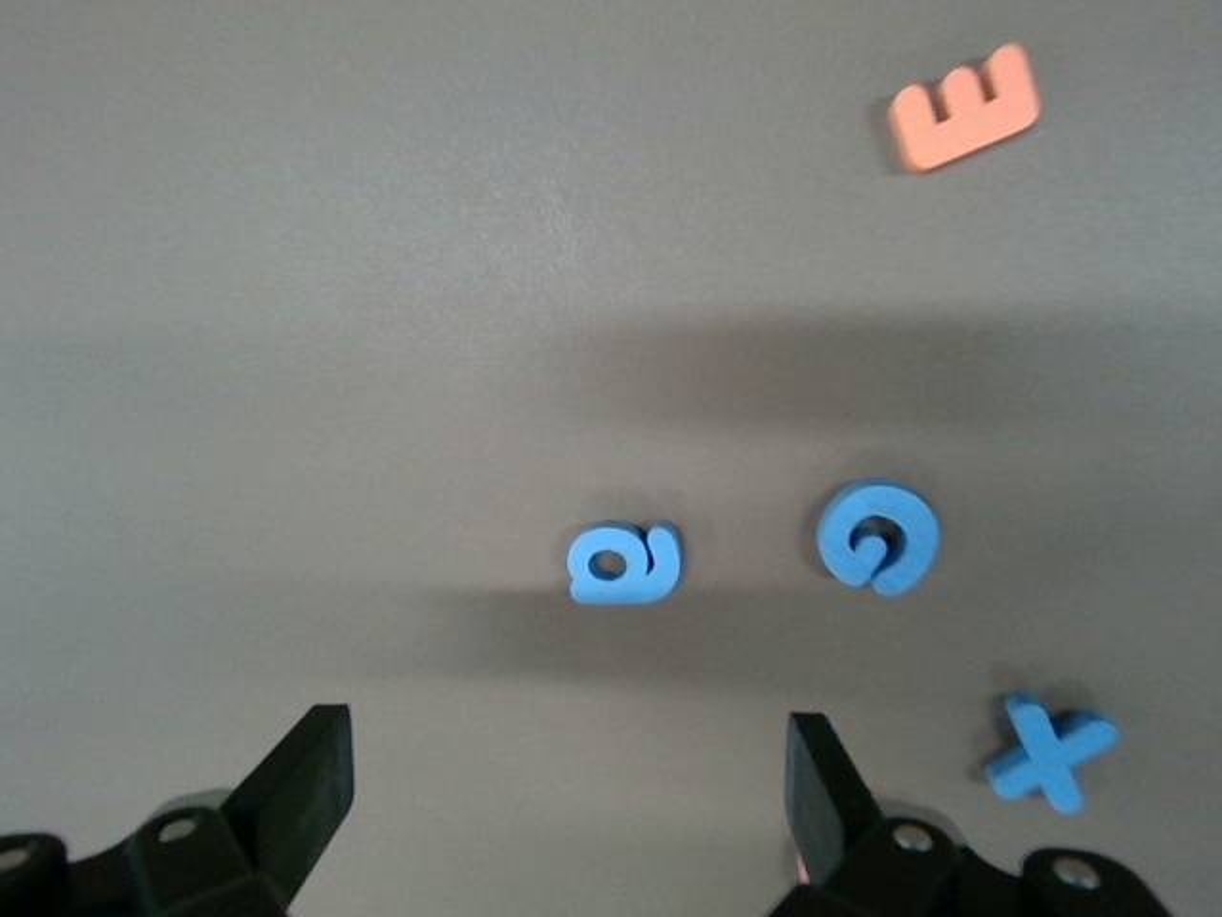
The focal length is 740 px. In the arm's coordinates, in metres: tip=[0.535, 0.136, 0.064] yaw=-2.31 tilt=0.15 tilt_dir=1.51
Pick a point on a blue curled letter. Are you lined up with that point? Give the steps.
Blue curled letter: pixel (652, 554)
Spot straight below the gripper: (610, 624)
Error right in the image ≈ 0.013 m
Error up in the image ≈ 0.024 m
Image right, in the arm's axes = (cos(yaw), sin(yaw)) = (cos(-2.31), sin(-2.31)) = (-0.674, -0.739)
Image up, in the arm's axes = (-sin(yaw), cos(yaw)) = (0.739, -0.674)
Move = error right × image right + error up × image up = 0.013 × (-0.674, -0.739) + 0.024 × (0.739, -0.674) = (0.009, -0.026) m
Target = tip + move = (0.535, 0.136) + (0.009, -0.026) = (0.544, 0.110) m
Length of the move = √(0.009² + (-0.026)²) = 0.028 m
Lined up (within 0.02 m)? 0.028 ≥ 0.02, so no
